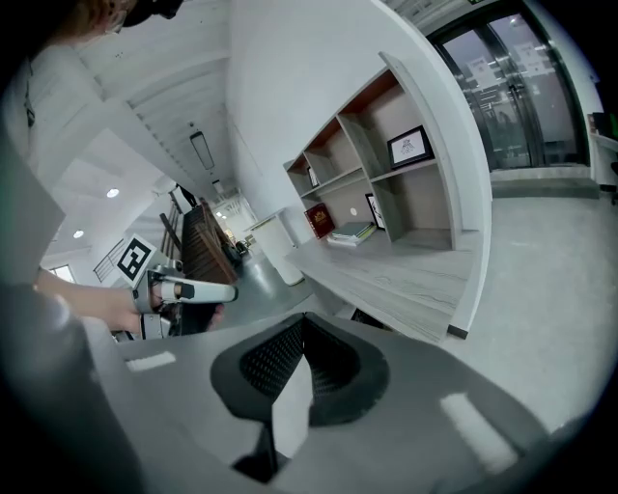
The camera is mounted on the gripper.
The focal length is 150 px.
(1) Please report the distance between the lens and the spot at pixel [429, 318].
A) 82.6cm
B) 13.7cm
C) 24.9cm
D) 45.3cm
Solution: C) 24.9cm
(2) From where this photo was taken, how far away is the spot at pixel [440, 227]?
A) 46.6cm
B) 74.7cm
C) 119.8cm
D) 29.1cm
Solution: A) 46.6cm
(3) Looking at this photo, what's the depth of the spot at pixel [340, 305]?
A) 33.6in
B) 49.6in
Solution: B) 49.6in
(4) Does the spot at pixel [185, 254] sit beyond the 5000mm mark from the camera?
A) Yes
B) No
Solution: B) No
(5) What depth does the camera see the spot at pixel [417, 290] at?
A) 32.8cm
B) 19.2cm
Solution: A) 32.8cm
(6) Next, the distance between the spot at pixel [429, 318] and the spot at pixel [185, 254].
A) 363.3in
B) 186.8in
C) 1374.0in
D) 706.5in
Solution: B) 186.8in
